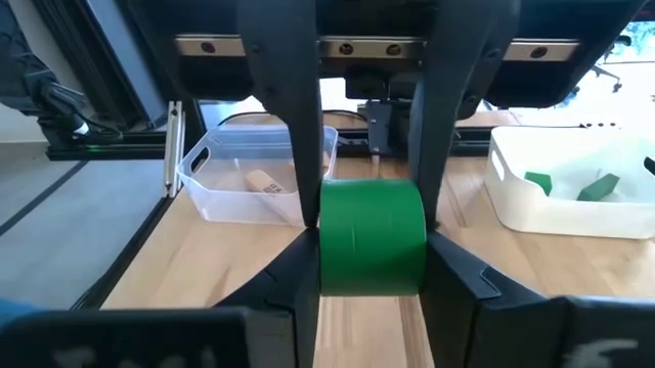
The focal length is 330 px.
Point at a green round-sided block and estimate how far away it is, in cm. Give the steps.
Position in the image: (372, 209)
Endpoints: (373, 180), (373, 294)
Size in the image = 294 - 180 = 114 px
Actual size ≈ 3.5 cm
Depth = focal length * actual size / size in the image = 330 * 3.5 / 114 = 10.1 cm
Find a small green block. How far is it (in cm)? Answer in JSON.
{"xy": [599, 189], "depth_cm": 44.4}
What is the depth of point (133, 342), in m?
0.036
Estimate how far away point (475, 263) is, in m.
0.078
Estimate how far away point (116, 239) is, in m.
0.446
